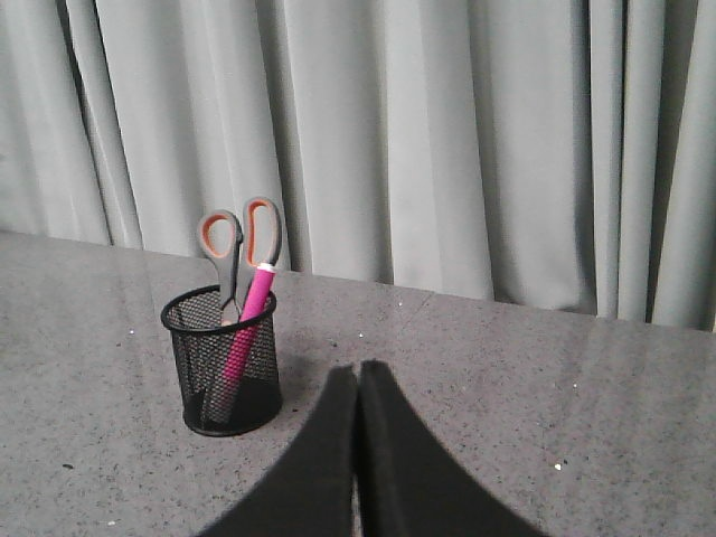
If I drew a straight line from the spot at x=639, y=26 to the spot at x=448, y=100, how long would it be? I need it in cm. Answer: 19.4 cm
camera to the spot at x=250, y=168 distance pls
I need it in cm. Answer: 73.3 cm
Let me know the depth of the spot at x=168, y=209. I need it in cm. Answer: 82.2 cm
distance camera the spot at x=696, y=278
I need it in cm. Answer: 59.0 cm
